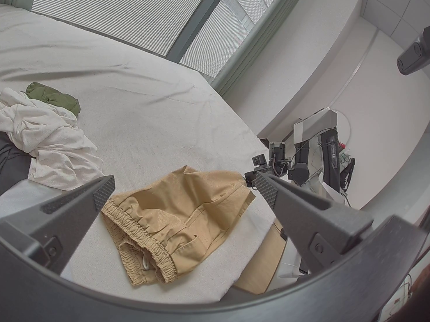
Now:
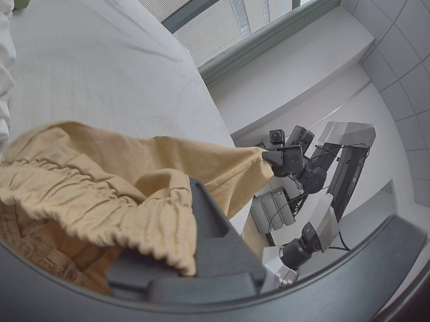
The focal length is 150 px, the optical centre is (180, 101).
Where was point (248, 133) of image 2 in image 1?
[277, 125]
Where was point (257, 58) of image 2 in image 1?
[262, 51]
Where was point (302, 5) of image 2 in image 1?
out of view
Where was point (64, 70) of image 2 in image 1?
[120, 142]
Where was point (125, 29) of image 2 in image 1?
[141, 88]
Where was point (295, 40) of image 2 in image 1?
[291, 21]
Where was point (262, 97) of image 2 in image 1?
[280, 86]
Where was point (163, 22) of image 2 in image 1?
[167, 55]
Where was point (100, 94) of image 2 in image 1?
[144, 147]
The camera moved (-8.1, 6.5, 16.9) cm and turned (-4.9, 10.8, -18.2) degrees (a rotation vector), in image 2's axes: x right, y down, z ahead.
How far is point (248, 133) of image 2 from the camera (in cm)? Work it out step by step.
Match in image 1: (277, 125)
Lens distortion: too large to triangulate
Estimated depth ≈ 233.8 cm
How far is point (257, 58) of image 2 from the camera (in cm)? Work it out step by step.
Match in image 1: (262, 51)
Lens distortion: too large to triangulate
Estimated depth ≈ 195.0 cm
